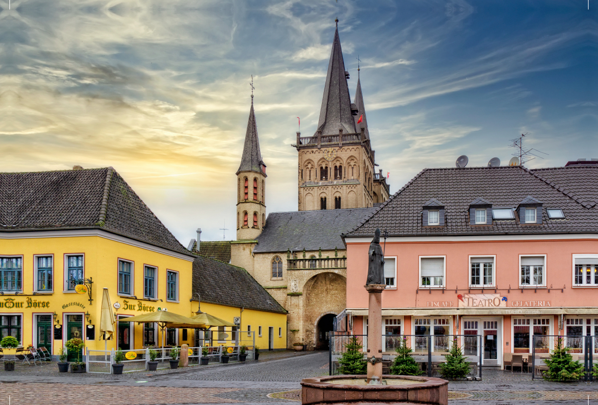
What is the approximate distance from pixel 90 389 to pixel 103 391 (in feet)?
1.77

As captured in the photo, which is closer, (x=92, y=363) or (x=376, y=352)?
(x=376, y=352)

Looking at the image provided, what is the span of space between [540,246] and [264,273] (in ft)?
108

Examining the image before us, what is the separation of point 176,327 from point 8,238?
8453 mm

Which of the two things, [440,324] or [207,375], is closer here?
[207,375]

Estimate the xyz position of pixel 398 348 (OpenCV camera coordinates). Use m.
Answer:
(3.42, 5.00, 23.02)

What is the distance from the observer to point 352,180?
77562 mm

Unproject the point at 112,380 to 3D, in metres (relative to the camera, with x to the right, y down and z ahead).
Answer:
(-6.09, 5.82, 22.00)

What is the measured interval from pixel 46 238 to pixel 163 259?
22.2 feet

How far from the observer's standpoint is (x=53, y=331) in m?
28.5

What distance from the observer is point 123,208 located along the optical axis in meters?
32.3

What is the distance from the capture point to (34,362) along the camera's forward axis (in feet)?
89.1

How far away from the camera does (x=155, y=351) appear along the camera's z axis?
2694 centimetres

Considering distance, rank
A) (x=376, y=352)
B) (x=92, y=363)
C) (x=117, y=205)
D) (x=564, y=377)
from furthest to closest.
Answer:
(x=117, y=205)
(x=92, y=363)
(x=564, y=377)
(x=376, y=352)

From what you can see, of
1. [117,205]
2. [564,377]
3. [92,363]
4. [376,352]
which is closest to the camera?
[376,352]

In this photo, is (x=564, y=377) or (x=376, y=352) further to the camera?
(x=564, y=377)

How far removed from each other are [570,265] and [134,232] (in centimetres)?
1952

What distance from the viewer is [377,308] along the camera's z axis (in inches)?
628

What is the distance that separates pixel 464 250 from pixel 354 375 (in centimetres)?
1326

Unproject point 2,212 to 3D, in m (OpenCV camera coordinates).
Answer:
(-13.64, 0.46, 30.95)

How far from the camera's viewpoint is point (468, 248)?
29234 mm

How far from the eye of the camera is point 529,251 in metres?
28.7

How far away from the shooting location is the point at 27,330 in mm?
28688
